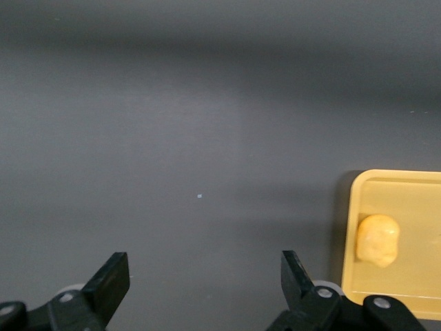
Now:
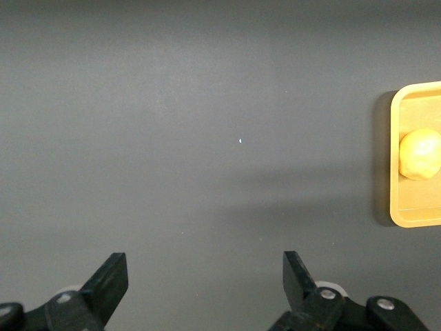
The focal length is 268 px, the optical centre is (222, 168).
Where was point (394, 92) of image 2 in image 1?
[359, 172]
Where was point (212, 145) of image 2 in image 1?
[171, 196]
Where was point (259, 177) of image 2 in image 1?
[213, 234]
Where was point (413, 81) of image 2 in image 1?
[378, 166]
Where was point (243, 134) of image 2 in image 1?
[203, 189]
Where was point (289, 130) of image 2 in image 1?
[249, 193]
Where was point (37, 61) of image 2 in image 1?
[18, 90]
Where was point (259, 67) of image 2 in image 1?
[227, 128]
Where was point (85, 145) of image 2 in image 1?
[50, 175]
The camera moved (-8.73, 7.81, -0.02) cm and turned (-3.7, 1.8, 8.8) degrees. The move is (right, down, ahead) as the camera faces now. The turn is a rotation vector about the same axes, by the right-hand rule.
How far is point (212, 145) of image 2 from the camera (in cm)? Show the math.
Same point in image 1: (171, 196)
Lens distortion: small
Without the rotation = (171, 196) rotated by (3.7, -1.8, -8.8) degrees = (166, 187)
Shift in x = 166 - 212 = -46 px
Pixels from centre = 166 - 222 = -56 px
Depth = (focal length · move right - pixels from centre · move ahead) / shift = (268 · (-8.73) - (-56) · (-0.02)) / (-46) = (-2339.64 - 1.12) / (-46) = -2340.76 / (-46) = 50.9 cm
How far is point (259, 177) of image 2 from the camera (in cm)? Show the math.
Same point in image 1: (213, 234)
Lens distortion: small
Without the rotation = (213, 234) rotated by (3.7, -1.8, -8.8) degrees = (214, 217)
Shift in x = 214 - 259 = -45 px
Pixels from centre = 214 - 222 = -8 px
Depth = (focal length · move right - pixels from centre · move ahead) / shift = (268 · (-8.73) - (-8) · (-0.02)) / (-45) = (-2339.64 - 0.16) / (-45) = -2339.8 / (-45) = 52.0 cm
